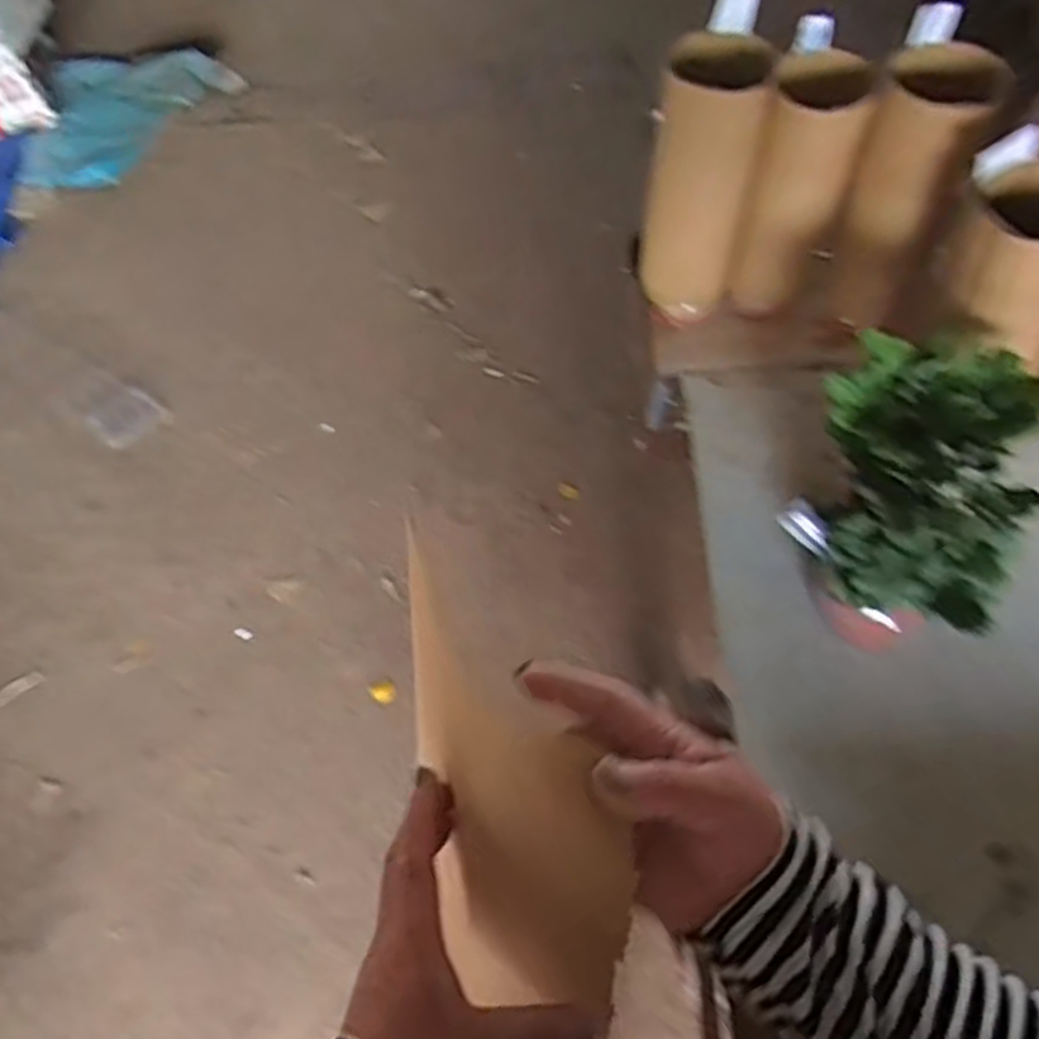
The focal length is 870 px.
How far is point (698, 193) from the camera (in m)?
1.13
